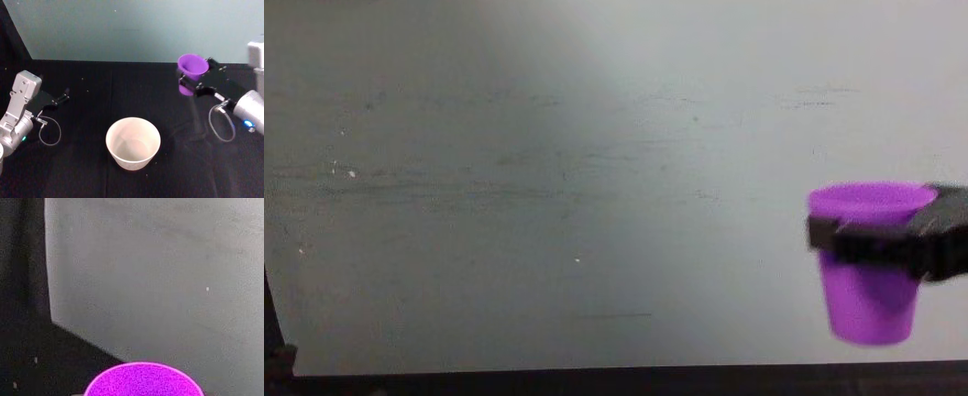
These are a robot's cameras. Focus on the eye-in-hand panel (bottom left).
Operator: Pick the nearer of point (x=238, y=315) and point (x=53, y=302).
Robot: point (x=238, y=315)
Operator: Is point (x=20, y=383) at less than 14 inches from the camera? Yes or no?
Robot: no
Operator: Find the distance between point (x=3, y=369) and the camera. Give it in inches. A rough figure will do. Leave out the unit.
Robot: 21
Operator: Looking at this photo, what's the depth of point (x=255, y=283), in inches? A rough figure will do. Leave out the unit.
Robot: 29
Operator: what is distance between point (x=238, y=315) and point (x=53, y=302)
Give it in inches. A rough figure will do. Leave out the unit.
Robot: 23
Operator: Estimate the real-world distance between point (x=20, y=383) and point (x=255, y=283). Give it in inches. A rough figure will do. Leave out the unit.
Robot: 19
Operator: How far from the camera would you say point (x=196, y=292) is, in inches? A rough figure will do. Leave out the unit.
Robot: 32
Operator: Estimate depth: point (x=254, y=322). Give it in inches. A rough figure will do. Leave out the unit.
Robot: 30
